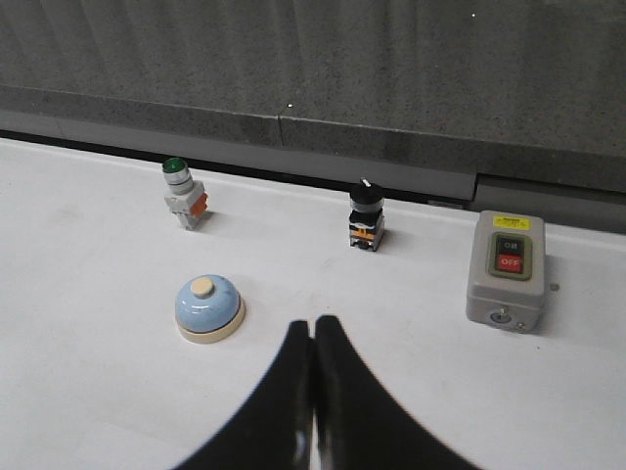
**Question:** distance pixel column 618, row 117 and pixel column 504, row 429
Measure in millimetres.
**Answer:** The direct distance between pixel column 618, row 117 and pixel column 504, row 429 works out to 338 mm.

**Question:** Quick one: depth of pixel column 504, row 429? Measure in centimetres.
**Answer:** Looking through the camera, pixel column 504, row 429 is about 35.5 cm away.

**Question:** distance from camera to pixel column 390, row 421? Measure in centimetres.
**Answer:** The depth of pixel column 390, row 421 is 7.1 cm.

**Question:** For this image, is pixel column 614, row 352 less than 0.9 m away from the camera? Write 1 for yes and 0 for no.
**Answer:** 1

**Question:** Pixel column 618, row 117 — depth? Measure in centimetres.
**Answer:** The camera is separated from pixel column 618, row 117 by 49.3 cm.

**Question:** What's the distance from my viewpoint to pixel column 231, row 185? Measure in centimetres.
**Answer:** Relative to the camera, pixel column 231, row 185 sits at a depth of 61.8 cm.

